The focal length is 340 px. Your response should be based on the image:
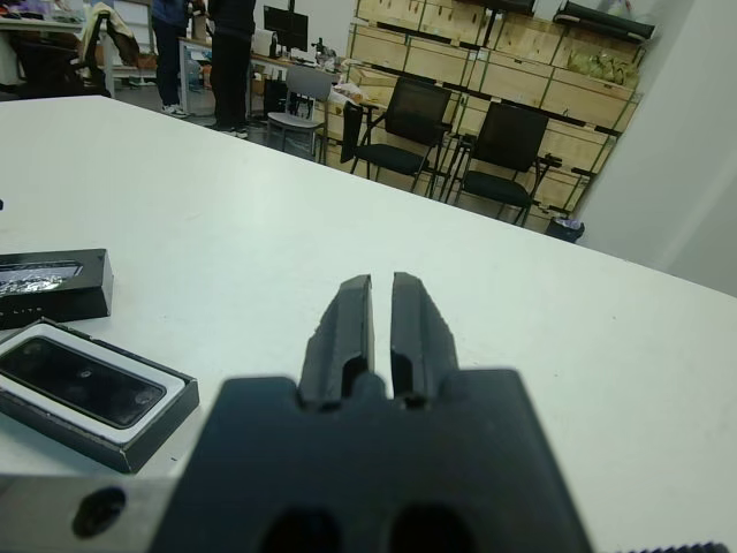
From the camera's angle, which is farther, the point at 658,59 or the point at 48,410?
the point at 658,59

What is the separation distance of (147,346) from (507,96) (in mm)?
2706

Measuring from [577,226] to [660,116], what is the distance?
75.5cm

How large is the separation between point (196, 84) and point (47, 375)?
4.59 metres

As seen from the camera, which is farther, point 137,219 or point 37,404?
point 137,219

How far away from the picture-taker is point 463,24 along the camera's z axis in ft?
7.96

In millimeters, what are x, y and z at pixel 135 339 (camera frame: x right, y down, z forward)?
(-165, 29, 229)

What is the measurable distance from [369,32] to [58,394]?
10.634ft

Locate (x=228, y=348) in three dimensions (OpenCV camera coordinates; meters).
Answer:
(-0.106, 0.037, 0.240)

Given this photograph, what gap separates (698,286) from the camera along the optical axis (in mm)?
561

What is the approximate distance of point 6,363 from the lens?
17.0cm

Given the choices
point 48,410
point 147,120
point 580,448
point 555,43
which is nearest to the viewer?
point 48,410

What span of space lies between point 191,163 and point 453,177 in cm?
230.3

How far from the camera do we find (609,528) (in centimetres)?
19.2

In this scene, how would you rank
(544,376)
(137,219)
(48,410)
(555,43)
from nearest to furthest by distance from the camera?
1. (48,410)
2. (544,376)
3. (137,219)
4. (555,43)

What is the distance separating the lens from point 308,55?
3.28 m

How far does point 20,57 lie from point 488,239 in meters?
2.57

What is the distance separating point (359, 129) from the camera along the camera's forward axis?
2339 mm

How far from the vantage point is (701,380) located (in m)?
0.34

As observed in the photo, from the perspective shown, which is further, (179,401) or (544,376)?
(544,376)

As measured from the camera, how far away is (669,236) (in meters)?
1.95

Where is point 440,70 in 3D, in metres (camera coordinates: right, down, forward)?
(0.457, -1.704, 2.583)

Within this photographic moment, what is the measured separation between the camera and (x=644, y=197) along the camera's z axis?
2061 mm
